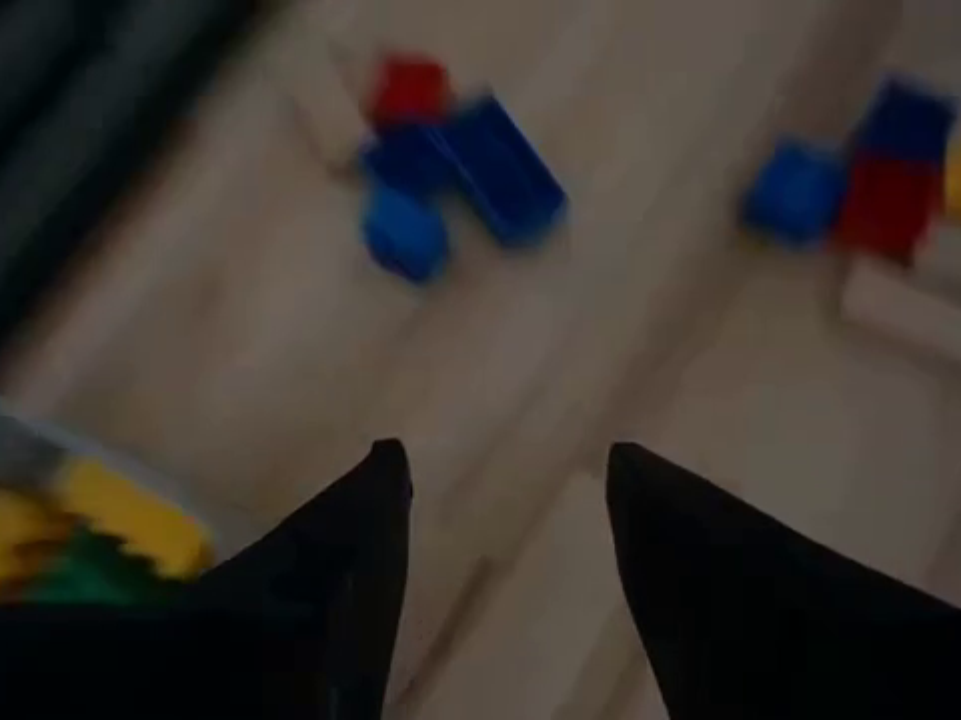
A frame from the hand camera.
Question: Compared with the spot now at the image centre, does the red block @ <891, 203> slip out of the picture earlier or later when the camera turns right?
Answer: Later.

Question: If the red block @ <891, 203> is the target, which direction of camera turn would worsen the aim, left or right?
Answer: Left.

